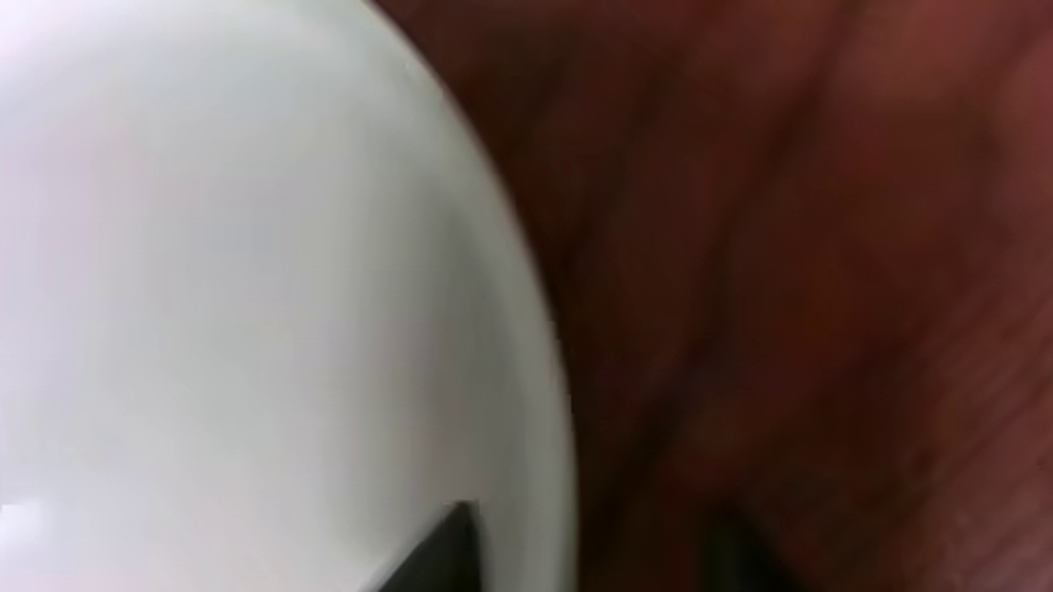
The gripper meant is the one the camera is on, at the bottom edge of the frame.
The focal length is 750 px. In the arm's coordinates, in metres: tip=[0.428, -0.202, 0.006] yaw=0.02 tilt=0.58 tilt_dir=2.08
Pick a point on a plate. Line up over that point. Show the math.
Plate: pixel (157, 294)
Going straight down, the gripper lands at: (615, 533)
Error right in the picture ≈ -0.089 m
Error up in the picture ≈ 0.037 m
Picture right, in the arm's axes = (cos(yaw), sin(yaw)) = (cos(0.02), sin(0.02)) = (1.000, 0.020)
Picture up, in the arm's axes = (-sin(yaw), cos(yaw)) = (-0.020, 1.000)
Move = error right × picture right + error up × picture up = -0.089 × (1.000, 0.020) + 0.037 × (-0.020, 1.000) = (-0.090, 0.035) m
New position = tip + move = (0.428, -0.202) + (-0.090, 0.035) = (0.338, -0.167) m
Length of the move = √((-0.090)² + 0.035²) = 0.097 m
Lined up before moving (within 0.02 m)? 0.097 ≥ 0.02, so no
